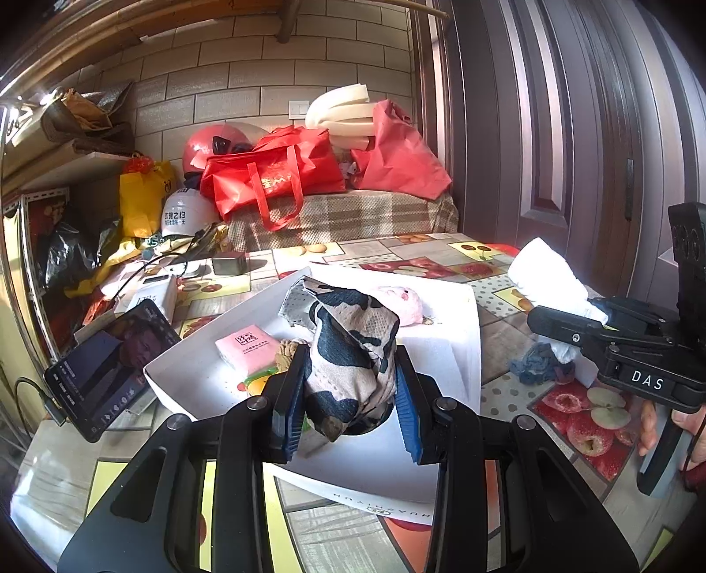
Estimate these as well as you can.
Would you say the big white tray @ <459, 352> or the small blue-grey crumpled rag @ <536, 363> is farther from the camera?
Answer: It would be the big white tray.
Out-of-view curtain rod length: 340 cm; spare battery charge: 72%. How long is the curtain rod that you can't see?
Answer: 340 cm
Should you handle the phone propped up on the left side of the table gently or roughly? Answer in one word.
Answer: Gently
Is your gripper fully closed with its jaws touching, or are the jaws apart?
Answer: The jaws are apart, with a piece of patterned fabric between them.
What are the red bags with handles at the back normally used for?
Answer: Carrying things
